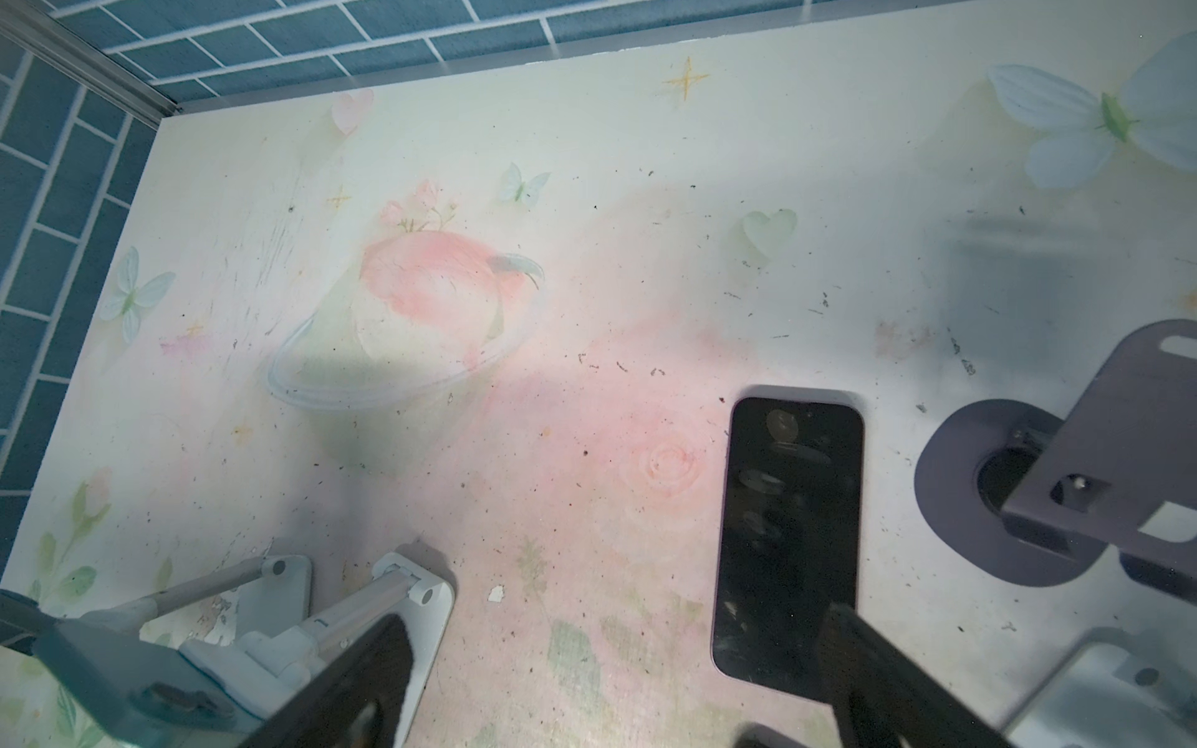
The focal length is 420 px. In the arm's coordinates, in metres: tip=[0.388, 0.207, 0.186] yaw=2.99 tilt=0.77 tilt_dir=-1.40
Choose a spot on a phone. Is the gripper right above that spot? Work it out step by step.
Phone: at (795, 453)
Spot straight below the gripper: (688, 555)
Gap right in the image ≈ 0.065 m
Gap up in the image ≈ 0.053 m
Image right, in the arm's axes = (cos(yaw), sin(yaw)) = (cos(2.99), sin(2.99)) = (-0.989, 0.151)
Image up, in the arm's axes = (-sin(yaw), cos(yaw)) = (-0.151, -0.989)
Move = gap right × image right + gap up × image up = 0.065 × (-0.989, 0.151) + 0.053 × (-0.151, -0.989) = (-0.072, -0.043) m
Goal = tip + move = (0.388, 0.207) + (-0.072, -0.043) = (0.316, 0.164) m
Distance to move = √((-0.072)² + (-0.043)²) = 0.084 m
Lined up (within 0.02 m)? 0.084 ≥ 0.02, so no
